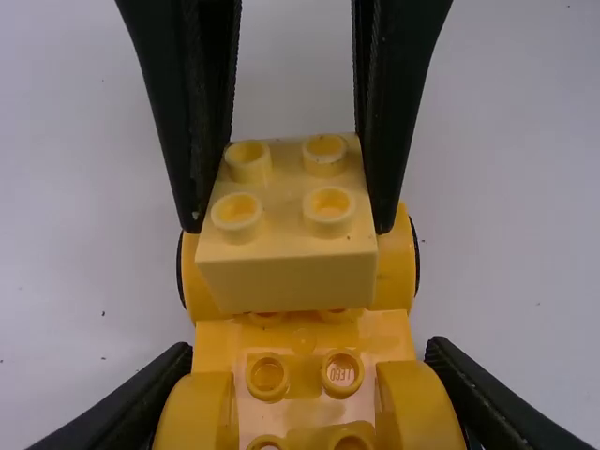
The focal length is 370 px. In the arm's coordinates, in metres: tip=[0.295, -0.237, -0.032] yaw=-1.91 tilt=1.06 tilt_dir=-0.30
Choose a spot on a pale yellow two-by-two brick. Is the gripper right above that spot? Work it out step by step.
Pale yellow two-by-two brick: at (288, 279)
Going straight down, the gripper lands at: (309, 361)
Error right in the picture ≈ -0.001 m
Error up in the picture ≈ 0.006 m
Picture right, in the arm's axes = (cos(yaw), sin(yaw)) = (cos(-1.91), sin(-1.91)) = (-0.333, -0.943)
Picture up, in the arm's axes = (-sin(yaw), cos(yaw)) = (0.943, -0.333)
Move = error right · picture right + error up · picture up = -0.001 · (-0.333, -0.943) + 0.006 · (0.943, -0.333) = (0.006, -0.001) m
Goal = tip + move = (0.295, -0.237) + (0.006, -0.001) = (0.301, -0.238) m
Distance to move = √(0.006² + (-0.001)²) = 0.006 m
Lined up (within 0.02 m)? 0.006 < 0.02, so yes
